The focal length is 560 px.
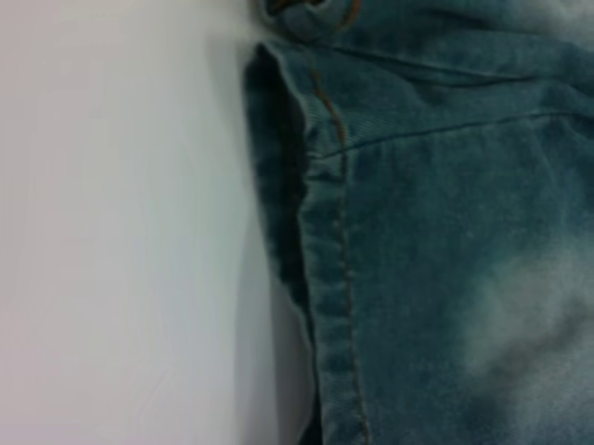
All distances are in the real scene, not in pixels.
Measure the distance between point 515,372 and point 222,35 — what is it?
0.571 ft

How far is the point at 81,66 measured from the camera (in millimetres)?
162

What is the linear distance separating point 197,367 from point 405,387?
0.078 metres

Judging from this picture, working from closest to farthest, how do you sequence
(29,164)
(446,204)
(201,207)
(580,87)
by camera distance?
(29,164), (201,207), (446,204), (580,87)

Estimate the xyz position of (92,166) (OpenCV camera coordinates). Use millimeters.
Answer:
(-56, -17, 160)

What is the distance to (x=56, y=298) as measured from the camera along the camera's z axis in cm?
15.1

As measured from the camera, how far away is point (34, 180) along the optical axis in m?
0.152

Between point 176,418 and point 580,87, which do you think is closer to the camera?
point 176,418

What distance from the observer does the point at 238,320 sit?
0.179m

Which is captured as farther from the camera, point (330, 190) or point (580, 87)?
point (580, 87)

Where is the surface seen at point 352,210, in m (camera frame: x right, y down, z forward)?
(0.021, -0.005, 0.196)

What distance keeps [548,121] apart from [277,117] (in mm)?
145

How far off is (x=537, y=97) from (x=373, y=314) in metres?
0.136

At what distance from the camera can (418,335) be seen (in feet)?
0.686

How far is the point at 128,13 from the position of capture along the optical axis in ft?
0.562

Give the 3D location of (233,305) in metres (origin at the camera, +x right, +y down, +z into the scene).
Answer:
(-0.018, 0.025, 0.179)

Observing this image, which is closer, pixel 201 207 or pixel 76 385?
pixel 76 385

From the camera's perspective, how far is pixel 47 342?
14.9cm

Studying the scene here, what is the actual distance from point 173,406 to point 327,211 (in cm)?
7.8

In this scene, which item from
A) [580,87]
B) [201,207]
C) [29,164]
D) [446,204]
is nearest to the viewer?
[29,164]

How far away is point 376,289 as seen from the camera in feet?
0.655

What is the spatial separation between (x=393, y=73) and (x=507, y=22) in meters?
0.064

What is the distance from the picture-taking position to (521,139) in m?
0.251
